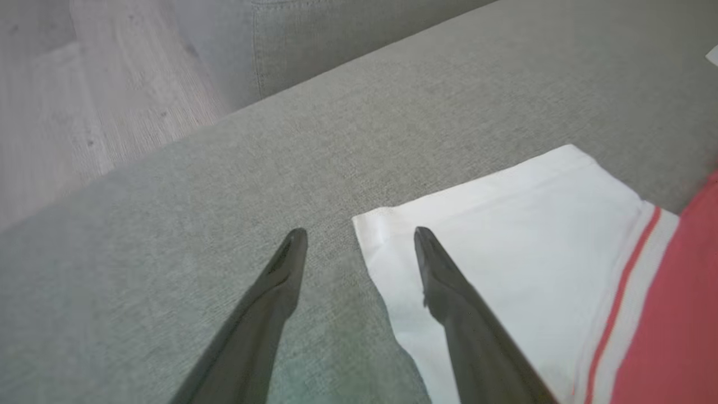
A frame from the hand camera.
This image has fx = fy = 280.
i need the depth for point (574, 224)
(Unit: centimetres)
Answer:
14.7cm.
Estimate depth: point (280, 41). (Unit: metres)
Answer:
0.277m.
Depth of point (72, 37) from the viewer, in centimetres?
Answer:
64.9cm.
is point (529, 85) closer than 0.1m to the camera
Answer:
No.
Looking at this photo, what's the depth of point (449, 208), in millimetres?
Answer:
152mm.
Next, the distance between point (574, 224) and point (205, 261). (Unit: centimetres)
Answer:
19.8cm.
